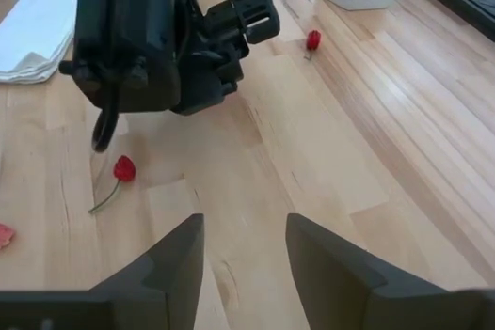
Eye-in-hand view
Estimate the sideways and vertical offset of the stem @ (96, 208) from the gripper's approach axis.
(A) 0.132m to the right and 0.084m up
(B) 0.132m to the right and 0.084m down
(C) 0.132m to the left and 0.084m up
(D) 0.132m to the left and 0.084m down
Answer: (D)
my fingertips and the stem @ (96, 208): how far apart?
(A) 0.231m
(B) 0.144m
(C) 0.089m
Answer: (A)
